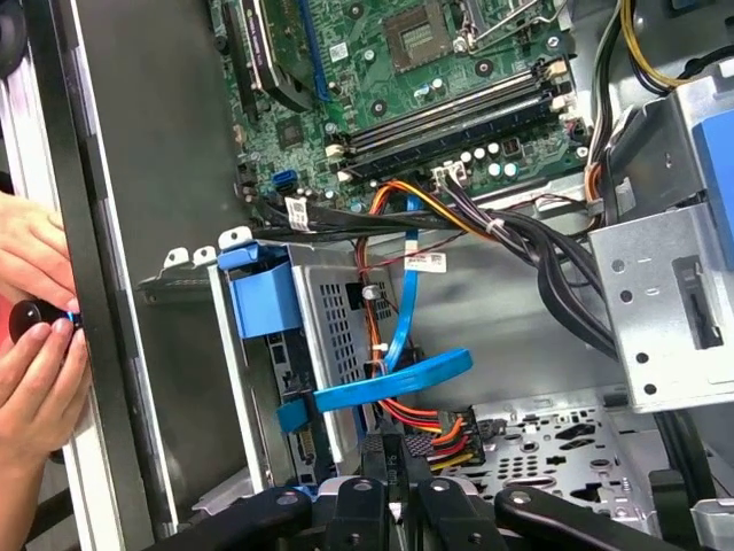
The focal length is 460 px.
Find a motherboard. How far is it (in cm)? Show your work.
Location: (356, 94)
Edge pixels: (231, 106), (574, 106)
Apparent size = 574 - 231 = 343 px
Physical size ≈ 25.4 cm
Depth = focal length · physical size / apparent size = 460 · 25.4 / 343 = 34.1 cm
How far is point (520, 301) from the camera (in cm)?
31.1
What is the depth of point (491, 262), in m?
0.317
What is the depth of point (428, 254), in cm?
27.2
